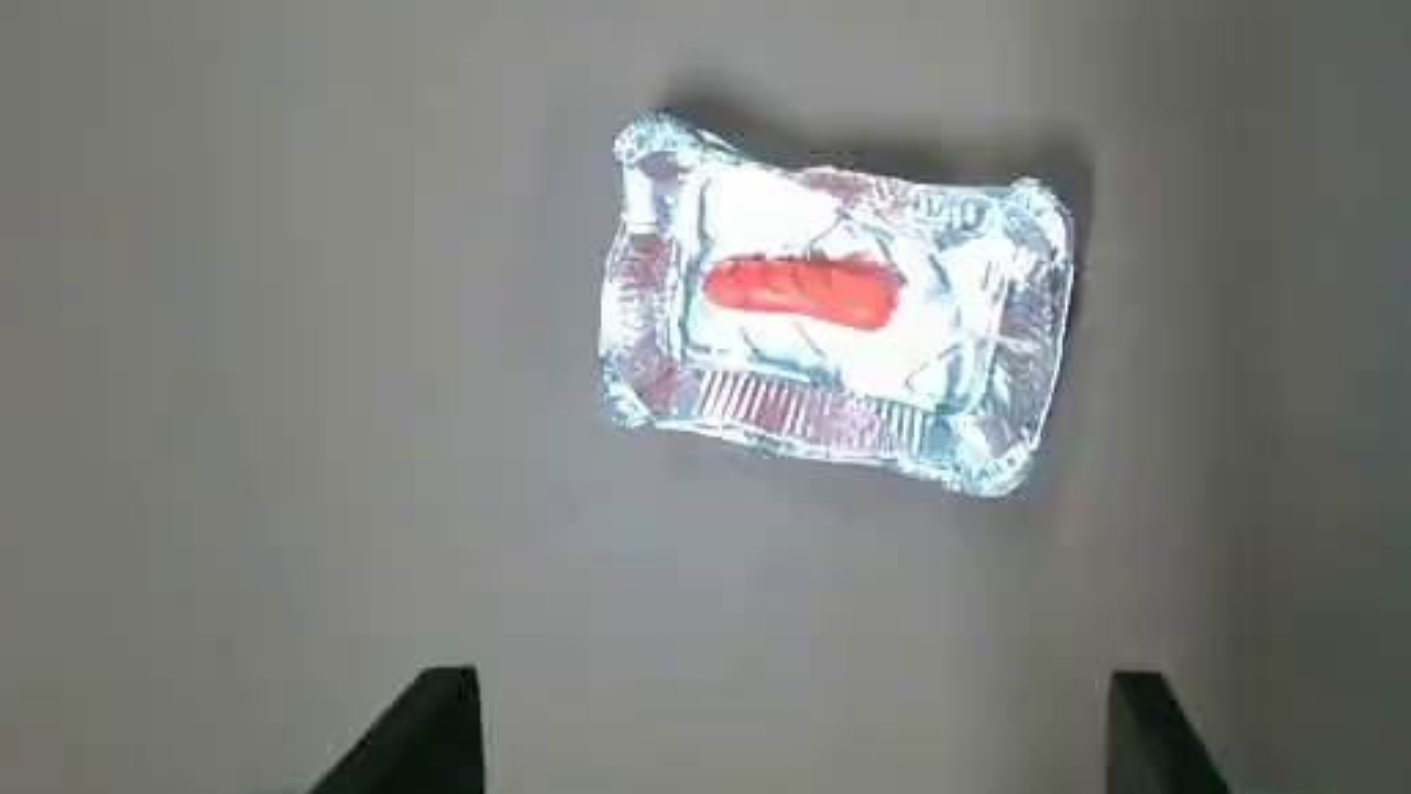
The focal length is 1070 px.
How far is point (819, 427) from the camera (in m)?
0.54
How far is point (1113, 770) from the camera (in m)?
0.14
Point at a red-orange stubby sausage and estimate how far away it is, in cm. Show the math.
Pixel: (802, 292)
Edges: (711, 269), (895, 299)
Apparent span = sqrt((895 - 711)^2 + (299 - 269)^2) = 186 px
True span ≈ 9.2 cm
Distance = focal length * true span / apparent span = 1070 * 9.2 / 186 = 52.9 cm
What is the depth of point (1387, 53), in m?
0.51
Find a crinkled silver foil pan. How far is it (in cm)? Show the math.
Pixel: (978, 438)
Edges: (606, 268), (1061, 347)
Apparent span = sqrt((1061 - 606)^2 + (347 - 268)^2) = 462 px
True span ≈ 22.0 cm
Distance = focal length * true span / apparent span = 1070 * 22.0 / 462 = 51.0 cm
